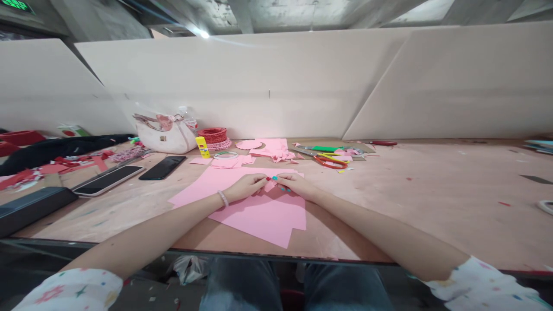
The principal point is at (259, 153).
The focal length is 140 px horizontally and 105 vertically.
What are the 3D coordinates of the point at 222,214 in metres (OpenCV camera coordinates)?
(-0.081, 0.175, 0.294)

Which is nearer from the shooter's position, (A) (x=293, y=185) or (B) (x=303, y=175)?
(A) (x=293, y=185)

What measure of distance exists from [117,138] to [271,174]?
86.4 cm

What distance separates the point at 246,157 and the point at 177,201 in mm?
288

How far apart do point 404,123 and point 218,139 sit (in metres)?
0.854

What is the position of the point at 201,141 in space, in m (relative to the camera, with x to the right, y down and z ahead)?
(-0.218, -0.065, 0.506)

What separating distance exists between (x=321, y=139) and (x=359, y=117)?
0.191m

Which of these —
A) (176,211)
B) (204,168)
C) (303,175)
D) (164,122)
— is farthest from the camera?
(164,122)

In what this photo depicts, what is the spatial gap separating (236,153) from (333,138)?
19.85 inches

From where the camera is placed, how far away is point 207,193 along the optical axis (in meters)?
0.365

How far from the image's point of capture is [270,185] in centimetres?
33.5

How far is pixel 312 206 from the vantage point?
317 mm

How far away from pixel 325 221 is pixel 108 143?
3.359 feet

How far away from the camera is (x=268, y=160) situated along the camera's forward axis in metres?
0.519

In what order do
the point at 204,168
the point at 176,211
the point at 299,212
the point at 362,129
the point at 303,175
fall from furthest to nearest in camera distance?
1. the point at 362,129
2. the point at 204,168
3. the point at 303,175
4. the point at 299,212
5. the point at 176,211

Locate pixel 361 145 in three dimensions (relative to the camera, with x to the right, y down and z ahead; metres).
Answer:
(0.482, -0.056, 0.642)

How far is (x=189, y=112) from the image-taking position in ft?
1.991

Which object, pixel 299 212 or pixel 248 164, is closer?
pixel 299 212

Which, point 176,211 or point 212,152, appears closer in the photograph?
point 176,211

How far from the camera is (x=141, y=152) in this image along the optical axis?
581 millimetres

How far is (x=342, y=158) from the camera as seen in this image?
51.2cm

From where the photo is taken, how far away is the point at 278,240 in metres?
0.245

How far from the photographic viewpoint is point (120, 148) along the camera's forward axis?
2.189ft
